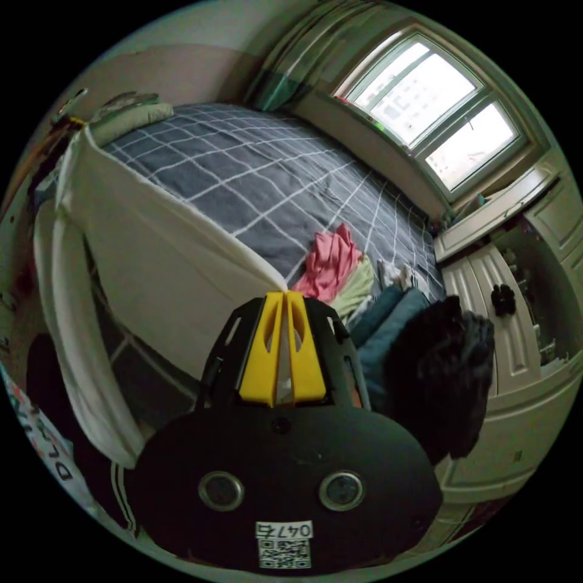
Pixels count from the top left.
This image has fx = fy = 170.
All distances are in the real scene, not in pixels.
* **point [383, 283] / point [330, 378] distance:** 61.5 centimeters
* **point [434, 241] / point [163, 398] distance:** 183.3 centimeters
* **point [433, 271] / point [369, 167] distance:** 102.9 centimeters
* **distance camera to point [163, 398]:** 21.1 centimeters
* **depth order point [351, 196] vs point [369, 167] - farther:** Point [369, 167]
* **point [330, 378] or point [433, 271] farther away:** Point [433, 271]
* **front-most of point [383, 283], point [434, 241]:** Point [383, 283]
